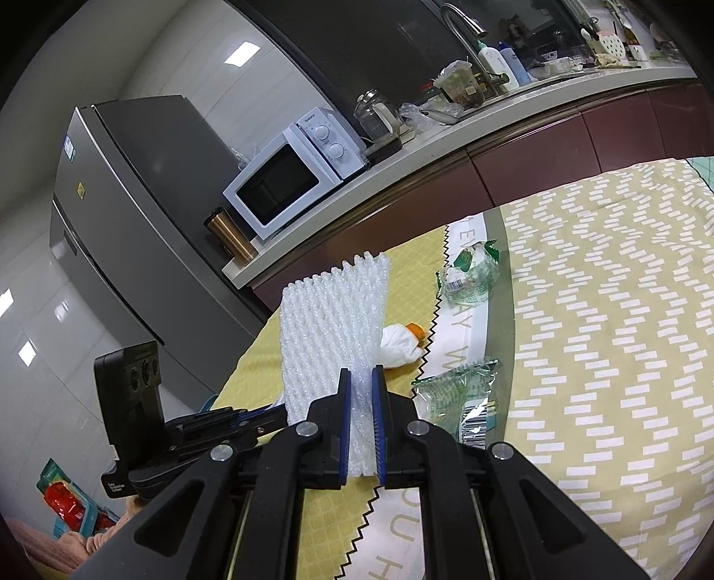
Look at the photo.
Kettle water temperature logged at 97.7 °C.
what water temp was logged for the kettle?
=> 97.7 °C
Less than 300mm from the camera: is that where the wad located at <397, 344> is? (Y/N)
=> Y
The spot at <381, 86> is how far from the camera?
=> roughly 962mm
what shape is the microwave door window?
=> roughly rectangular
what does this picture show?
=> A black gripper at a cloth-covered table with bubble wrap and plastic packaging, in a kitchen with a fridge, microwave and sink.
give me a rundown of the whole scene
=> A tilted wide-angle view of a kitchen, with a table covered by a patterned yellow-green cloth in front. Clear plastic packaging and a white crumpled item lie on the table, and black gripper jaws are around a sheet of bubble wrap. Behind are a grey fridge, a white microwave, a kettle and a sink on a counter with dark red cabinets.
